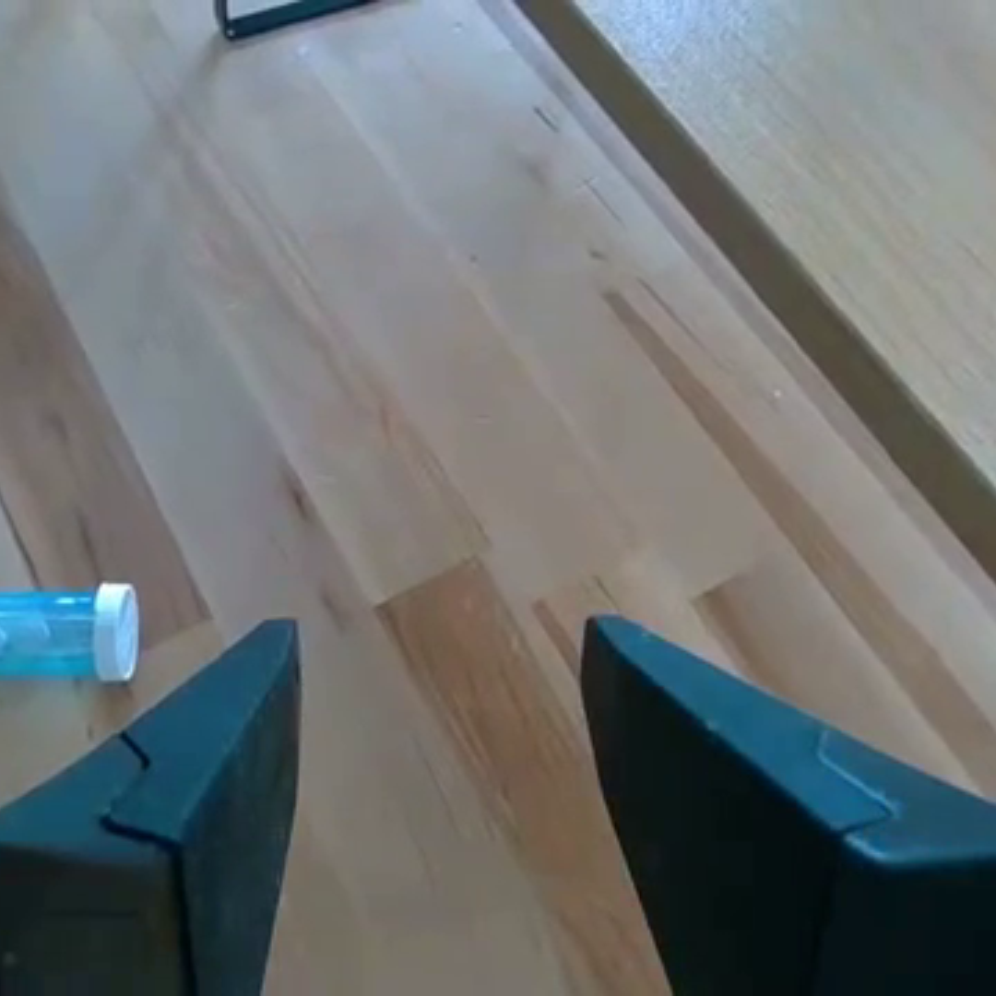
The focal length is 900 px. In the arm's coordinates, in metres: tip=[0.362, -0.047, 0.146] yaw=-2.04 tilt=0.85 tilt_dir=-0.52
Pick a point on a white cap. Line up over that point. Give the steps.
White cap: at (117, 604)
Spot straight below the gripper: (381, 831)
Error right in the image ≈ -0.073 m
Error up in the image ≈ 0.054 m
Image right, in the arm's axes = (cos(yaw), sin(yaw)) = (cos(-2.04), sin(-2.04)) = (-0.452, -0.892)
Image up, in the arm's axes = (-sin(yaw), cos(yaw)) = (0.892, -0.452)
Move = error right × image right + error up × image up = -0.073 × (-0.452, -0.892) + 0.054 × (0.892, -0.452) = (0.081, 0.041) m
Target = tip + move = (0.362, -0.047) + (0.081, 0.041) = (0.443, -0.006) m
Distance to move = √(0.081² + 0.041²) = 0.091 m
Lined up to begin with (within 0.02 m)? 0.091 ≥ 0.02, so no
